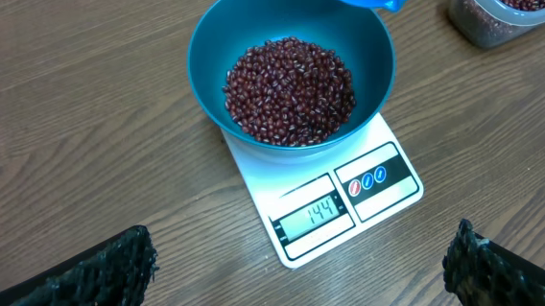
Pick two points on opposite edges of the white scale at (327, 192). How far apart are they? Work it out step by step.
Actual size ≈ 14.9 cm
Opposite edges: (255, 202), (393, 136)
Apparent size = √((393 - 255)² + (202 - 136)²) = 153 px
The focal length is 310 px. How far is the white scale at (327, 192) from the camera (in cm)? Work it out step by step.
Depth = focal length · actual size / apparent size = 310 · 14.9 / 153 = 30.2 cm
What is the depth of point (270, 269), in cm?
28.0
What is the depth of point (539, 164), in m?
0.329
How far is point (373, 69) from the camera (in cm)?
28.5
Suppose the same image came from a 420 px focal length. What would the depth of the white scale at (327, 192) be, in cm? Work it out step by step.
Depth = focal length · actual size / apparent size = 420 · 14.9 / 153 = 40.9 cm
